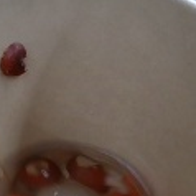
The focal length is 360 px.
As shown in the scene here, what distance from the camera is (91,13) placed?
107mm

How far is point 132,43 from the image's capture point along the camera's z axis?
0.367 ft

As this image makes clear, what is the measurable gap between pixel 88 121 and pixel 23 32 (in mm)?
53

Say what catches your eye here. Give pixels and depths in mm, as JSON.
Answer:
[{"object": "cup", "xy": [155, 83], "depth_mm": 116}]

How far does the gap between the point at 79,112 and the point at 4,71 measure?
0.04m

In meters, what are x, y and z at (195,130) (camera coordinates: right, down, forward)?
(0.027, 0.009, 0.105)

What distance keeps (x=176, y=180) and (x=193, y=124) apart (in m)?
0.03

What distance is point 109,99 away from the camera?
134mm

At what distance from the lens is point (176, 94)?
0.11 metres

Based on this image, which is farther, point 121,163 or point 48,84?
point 121,163

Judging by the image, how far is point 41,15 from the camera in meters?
0.10

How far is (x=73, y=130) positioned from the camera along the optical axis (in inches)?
5.84

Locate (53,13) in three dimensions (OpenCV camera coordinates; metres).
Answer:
(-0.013, -0.024, 0.104)

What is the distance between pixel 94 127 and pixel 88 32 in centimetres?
4.7

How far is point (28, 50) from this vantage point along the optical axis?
11.0cm

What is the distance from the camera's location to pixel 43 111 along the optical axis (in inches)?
5.35
